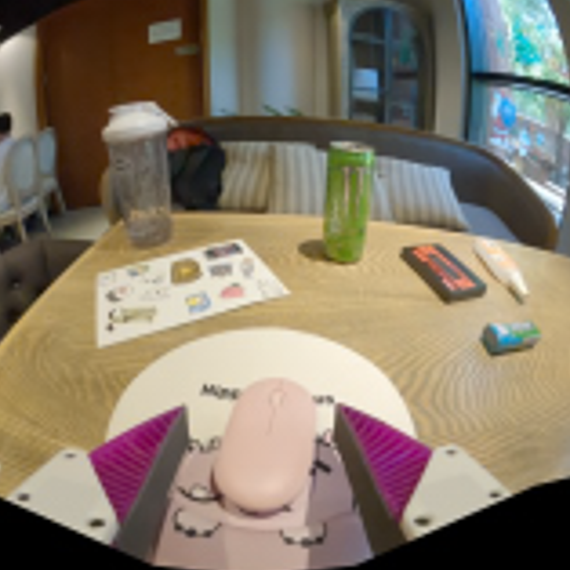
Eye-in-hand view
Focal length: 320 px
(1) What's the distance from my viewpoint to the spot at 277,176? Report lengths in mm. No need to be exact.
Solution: about 1154 millimeters
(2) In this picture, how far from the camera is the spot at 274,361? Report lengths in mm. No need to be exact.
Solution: about 273 millimeters
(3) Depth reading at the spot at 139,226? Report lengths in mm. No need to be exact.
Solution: about 428 millimeters
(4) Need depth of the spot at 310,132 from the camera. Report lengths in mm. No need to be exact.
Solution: about 1340 millimeters
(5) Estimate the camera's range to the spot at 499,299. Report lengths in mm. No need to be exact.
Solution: about 361 millimeters
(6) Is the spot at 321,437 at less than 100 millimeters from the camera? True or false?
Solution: false
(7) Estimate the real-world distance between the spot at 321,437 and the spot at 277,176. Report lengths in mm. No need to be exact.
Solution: about 1080 millimeters
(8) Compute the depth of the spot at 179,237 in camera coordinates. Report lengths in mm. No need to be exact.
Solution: about 481 millimeters
